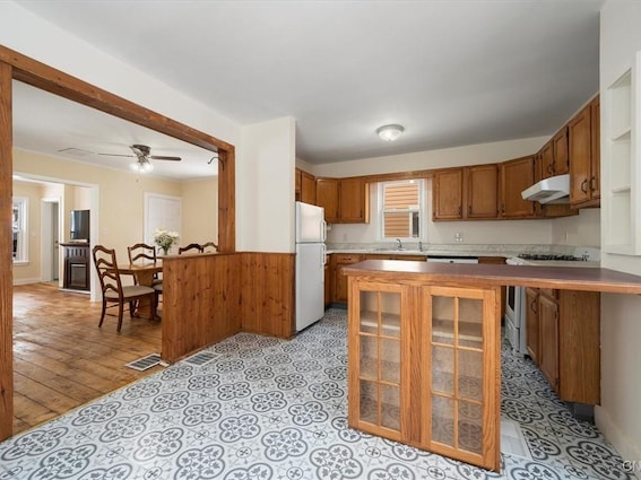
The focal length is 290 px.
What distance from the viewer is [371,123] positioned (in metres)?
3.61

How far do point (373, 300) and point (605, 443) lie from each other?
5.01ft

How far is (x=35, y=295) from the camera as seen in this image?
5497 mm

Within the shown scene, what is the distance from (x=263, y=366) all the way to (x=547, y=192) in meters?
3.09

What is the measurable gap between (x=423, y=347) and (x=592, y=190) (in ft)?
5.95

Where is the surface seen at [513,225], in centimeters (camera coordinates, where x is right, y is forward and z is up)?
(275, 436, 21)

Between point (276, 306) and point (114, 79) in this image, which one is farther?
point (276, 306)

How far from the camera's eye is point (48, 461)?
4.79 ft

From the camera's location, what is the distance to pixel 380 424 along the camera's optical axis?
172 cm

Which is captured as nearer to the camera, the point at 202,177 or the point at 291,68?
the point at 291,68

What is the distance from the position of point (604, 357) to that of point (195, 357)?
3.09 meters

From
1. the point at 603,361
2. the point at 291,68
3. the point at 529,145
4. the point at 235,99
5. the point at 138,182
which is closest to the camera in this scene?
the point at 603,361

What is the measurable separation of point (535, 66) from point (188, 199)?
21.3 ft

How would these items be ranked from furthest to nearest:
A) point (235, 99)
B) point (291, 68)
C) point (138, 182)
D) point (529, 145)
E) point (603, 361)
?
point (138, 182), point (529, 145), point (235, 99), point (291, 68), point (603, 361)

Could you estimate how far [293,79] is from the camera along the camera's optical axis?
2.57m

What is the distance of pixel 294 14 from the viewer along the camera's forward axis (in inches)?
71.0

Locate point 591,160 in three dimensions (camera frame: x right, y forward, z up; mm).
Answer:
(1967, 2248, 575)

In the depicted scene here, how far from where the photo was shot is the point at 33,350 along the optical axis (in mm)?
2839

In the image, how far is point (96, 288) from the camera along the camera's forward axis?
5.15m

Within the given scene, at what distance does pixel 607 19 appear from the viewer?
1.80 meters

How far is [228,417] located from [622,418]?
7.28 feet

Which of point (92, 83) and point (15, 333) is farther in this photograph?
point (15, 333)

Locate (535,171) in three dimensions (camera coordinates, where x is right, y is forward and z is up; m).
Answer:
(2.62, 3.75, 0.84)
